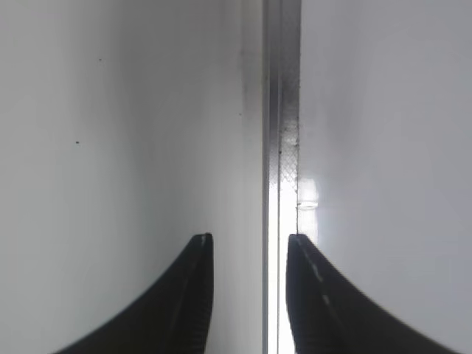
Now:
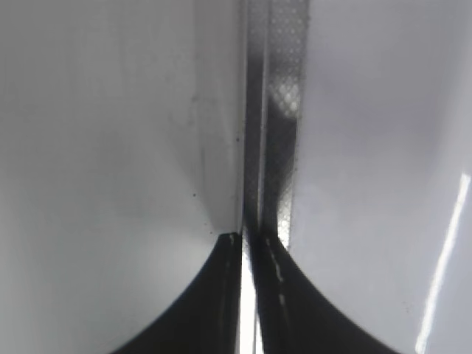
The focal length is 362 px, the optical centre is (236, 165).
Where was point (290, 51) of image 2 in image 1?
[295, 25]
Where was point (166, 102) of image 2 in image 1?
[232, 54]
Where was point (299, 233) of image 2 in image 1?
[305, 131]
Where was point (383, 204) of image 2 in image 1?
[353, 112]
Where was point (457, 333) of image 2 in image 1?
[418, 211]
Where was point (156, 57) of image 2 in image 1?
[228, 31]
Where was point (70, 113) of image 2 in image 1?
[184, 61]
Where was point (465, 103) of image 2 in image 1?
[392, 50]
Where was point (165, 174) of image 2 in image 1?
[229, 94]
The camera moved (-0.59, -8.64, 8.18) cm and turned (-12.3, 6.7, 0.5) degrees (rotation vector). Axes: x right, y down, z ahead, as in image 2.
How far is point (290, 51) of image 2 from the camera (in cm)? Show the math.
Match in image 1: (295, 25)
Lens distortion: small
Corrected for the turn = (295, 25) rotated by (12.3, -6.7, -0.5) degrees = (255, -72)
Parallax in y = -72 − 51 = -123 px
Pixels from centre = -72 − 165 = -237 px
Depth = (focal length × move down − pixels from centre × move ahead) / parallax = (362 × (-8.64) − (-237) × 8.18) / (-123) = (-3127.68 − (-1938.66)) / (-123) = -1189.02 / (-123) = 9.7 cm
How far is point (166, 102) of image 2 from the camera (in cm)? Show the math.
Match in image 1: (232, 54)
Lens distortion: small
Corrected for the turn = (232, 54) rotated by (12.3, -6.7, -0.5) degrees = (185, -40)
Parallax in y = -40 − 102 = -142 px
Pixels from centre = -40 − 165 = -205 px
Depth = (focal length × move down − pixels from centre × move ahead) / parallax = (362 × (-8.64) − (-205) × 8.18) / (-142) = (-3127.68 − (-1676.9)) / (-142) = -1450.78 / (-142) = 10.2 cm
